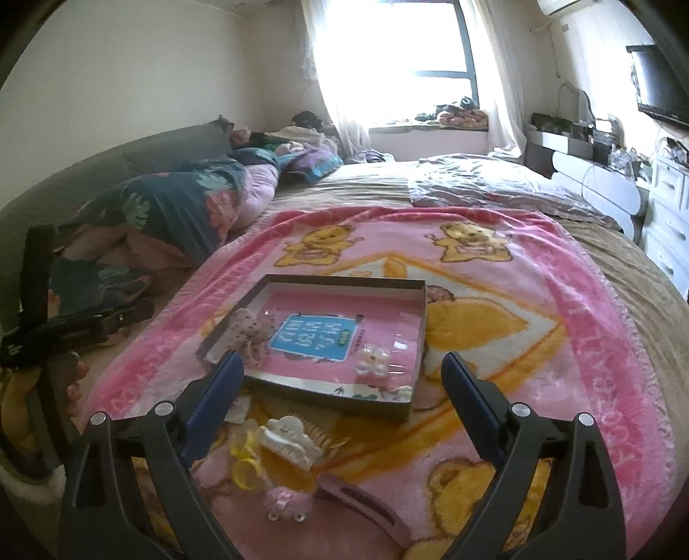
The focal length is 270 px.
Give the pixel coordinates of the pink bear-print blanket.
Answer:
(581, 345)

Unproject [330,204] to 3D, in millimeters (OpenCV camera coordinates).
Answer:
(-43, -299, 982)

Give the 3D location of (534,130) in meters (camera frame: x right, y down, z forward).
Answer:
(1.903, -1.507, 1.755)

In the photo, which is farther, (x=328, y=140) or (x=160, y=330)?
(x=328, y=140)

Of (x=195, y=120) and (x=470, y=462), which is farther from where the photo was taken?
(x=195, y=120)

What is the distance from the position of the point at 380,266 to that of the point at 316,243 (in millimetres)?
215

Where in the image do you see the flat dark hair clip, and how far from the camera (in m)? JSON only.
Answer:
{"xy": [366, 502], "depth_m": 0.169}

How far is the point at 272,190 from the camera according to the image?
1063 millimetres

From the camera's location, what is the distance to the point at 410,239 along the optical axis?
613 millimetres

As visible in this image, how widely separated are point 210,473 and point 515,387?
36.7cm

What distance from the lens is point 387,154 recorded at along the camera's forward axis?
2374mm

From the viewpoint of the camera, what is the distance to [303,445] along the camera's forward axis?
221 mm

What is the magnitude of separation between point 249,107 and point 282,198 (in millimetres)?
1934

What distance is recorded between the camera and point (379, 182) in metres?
1.161

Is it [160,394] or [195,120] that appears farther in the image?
[195,120]

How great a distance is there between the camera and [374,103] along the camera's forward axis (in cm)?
247.0

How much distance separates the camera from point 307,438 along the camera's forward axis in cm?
22.7

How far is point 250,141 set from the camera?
1914 millimetres

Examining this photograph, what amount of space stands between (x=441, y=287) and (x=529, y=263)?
213 millimetres

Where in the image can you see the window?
(396,43)
